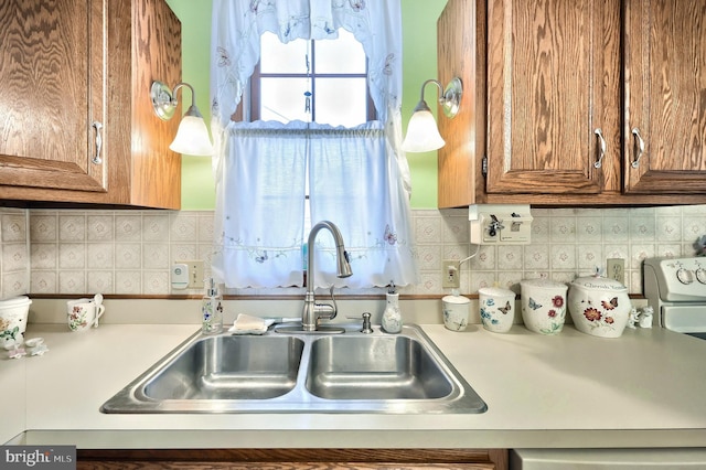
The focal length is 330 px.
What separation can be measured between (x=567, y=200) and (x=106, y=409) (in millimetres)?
1323

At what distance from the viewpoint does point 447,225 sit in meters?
1.36

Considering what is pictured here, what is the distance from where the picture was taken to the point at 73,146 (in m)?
0.93

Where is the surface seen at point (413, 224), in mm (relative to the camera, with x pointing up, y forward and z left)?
(43, 1353, -247)

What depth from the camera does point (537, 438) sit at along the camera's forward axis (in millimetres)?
651

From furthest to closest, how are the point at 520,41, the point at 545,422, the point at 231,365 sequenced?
the point at 231,365 → the point at 520,41 → the point at 545,422

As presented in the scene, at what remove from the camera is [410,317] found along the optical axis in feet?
4.40

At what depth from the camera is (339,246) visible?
1.11 m

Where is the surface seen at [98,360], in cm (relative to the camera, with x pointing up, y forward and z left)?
(-36, 96, 74)

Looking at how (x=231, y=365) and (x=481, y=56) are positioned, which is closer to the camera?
(x=481, y=56)

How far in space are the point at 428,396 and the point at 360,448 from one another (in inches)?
16.8

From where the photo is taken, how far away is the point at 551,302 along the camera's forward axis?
3.93 ft

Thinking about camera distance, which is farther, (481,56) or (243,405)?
(481,56)

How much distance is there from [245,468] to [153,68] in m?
1.26

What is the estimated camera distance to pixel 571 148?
1.01 m

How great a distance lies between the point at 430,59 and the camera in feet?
4.50

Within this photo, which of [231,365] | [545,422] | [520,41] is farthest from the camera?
[231,365]

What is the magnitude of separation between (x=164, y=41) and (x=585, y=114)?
1478mm

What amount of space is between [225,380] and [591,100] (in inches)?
59.6

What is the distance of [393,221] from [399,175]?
0.18 metres

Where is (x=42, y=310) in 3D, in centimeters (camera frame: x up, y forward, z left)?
(-30, 130, 122)

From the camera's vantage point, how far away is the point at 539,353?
1.03 metres

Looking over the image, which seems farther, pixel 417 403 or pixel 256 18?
pixel 256 18
